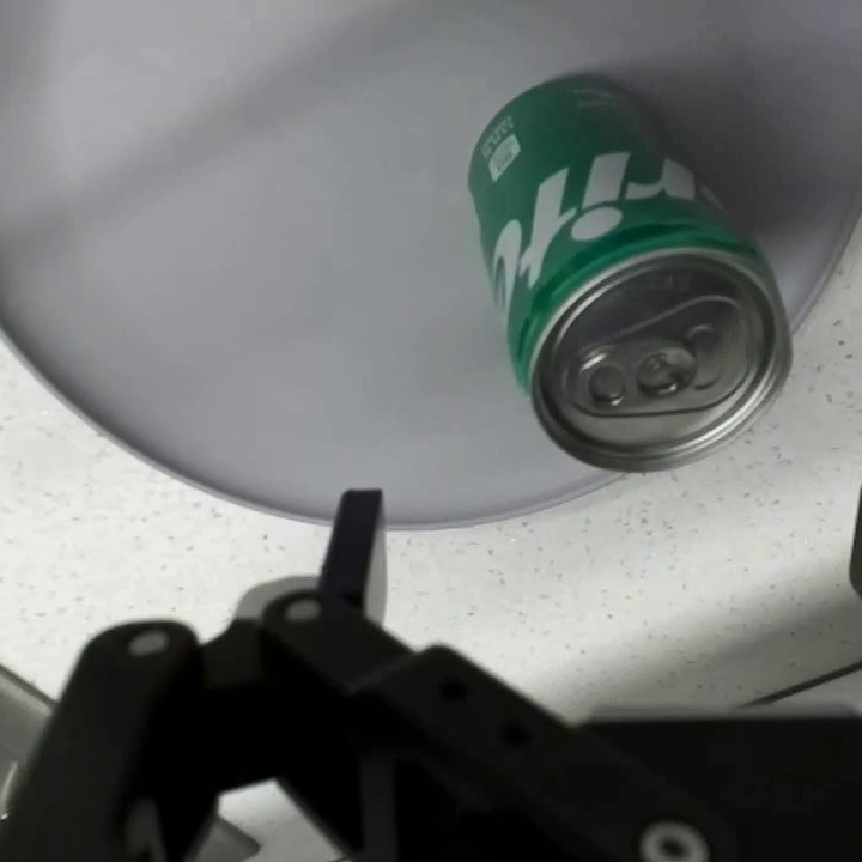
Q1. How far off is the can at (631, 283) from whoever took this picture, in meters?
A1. 0.165 m.

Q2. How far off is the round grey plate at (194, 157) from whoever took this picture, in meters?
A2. 0.249 m.

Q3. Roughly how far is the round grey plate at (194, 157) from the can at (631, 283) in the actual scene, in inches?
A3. 5.7 in.

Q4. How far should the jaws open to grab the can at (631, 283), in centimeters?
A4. 5.0 cm.

